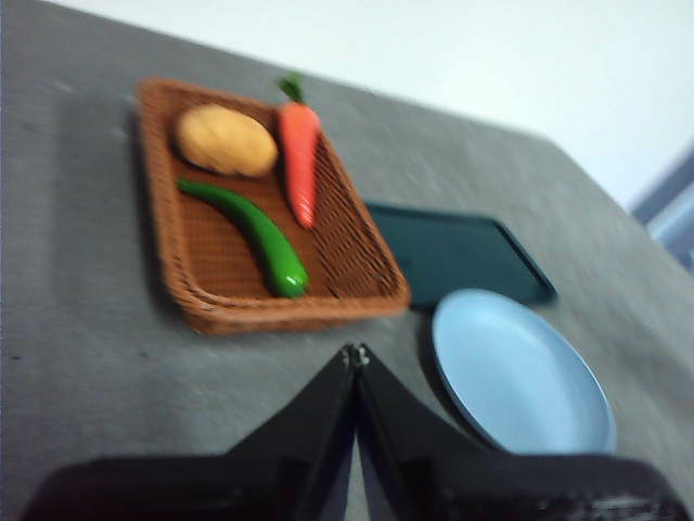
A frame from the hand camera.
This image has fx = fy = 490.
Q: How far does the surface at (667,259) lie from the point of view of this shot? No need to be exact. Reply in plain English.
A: Close to 37 in.
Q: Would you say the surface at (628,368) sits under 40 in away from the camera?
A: yep
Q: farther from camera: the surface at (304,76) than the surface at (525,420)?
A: yep
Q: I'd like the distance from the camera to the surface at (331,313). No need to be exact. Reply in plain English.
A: The depth is 14 in.
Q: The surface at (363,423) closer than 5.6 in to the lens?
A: yep
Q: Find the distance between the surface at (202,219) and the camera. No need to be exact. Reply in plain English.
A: Somewhere near 17 in.
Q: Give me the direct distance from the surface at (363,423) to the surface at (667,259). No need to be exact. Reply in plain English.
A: approx 41 in
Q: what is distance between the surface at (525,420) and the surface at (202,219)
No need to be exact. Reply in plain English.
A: About 14 in.
